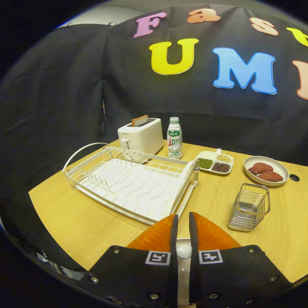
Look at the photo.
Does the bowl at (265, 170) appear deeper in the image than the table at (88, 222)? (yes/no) yes
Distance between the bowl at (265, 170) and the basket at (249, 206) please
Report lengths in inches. Best guess: 9.8 in.
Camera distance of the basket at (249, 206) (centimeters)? Maybe 28.1 cm.
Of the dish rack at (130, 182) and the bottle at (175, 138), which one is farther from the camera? The bottle is the farther one.
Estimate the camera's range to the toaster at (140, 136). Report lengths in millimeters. About 532 mm.
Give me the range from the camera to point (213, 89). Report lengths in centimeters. Point (213, 89) sits about 62.2 cm away.
